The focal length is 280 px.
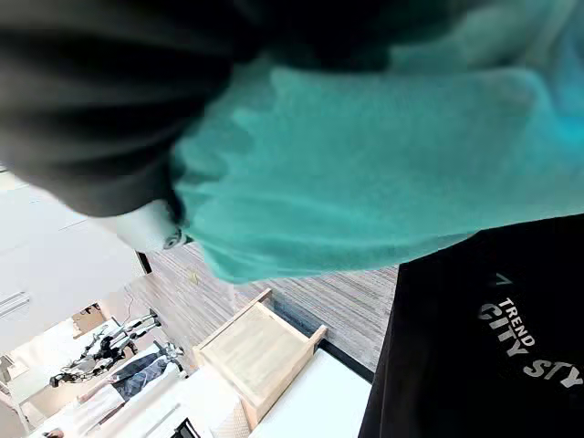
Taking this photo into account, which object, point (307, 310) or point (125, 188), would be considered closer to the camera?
point (125, 188)

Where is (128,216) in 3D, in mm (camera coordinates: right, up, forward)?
(-50, 4, 89)

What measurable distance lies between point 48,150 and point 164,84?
0.033m

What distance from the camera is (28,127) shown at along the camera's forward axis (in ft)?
0.200

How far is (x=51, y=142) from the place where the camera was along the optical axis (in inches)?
2.54

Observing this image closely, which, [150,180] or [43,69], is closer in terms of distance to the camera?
[43,69]

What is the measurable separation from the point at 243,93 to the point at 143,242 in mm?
64

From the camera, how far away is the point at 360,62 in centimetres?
8.6

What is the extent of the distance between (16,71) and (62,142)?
1.7cm

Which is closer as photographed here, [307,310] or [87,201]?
[87,201]

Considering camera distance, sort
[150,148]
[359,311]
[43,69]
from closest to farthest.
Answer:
[43,69] → [150,148] → [359,311]

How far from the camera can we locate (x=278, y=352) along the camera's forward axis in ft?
3.791

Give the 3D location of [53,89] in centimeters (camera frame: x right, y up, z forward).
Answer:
(-4.7, 2.8, 5.5)

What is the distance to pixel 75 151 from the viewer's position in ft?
0.219

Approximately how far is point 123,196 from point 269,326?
1255 mm

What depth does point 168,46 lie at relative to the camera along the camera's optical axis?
5.6 centimetres

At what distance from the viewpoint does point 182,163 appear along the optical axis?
0.090 metres

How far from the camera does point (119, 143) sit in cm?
6.8

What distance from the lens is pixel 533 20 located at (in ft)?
0.255

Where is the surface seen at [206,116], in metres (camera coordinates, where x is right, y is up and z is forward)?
(-0.027, 0.039, 0.096)

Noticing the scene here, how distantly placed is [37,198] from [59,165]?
2789mm

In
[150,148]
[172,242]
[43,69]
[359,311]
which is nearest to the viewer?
[43,69]

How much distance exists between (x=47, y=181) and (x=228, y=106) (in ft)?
0.188
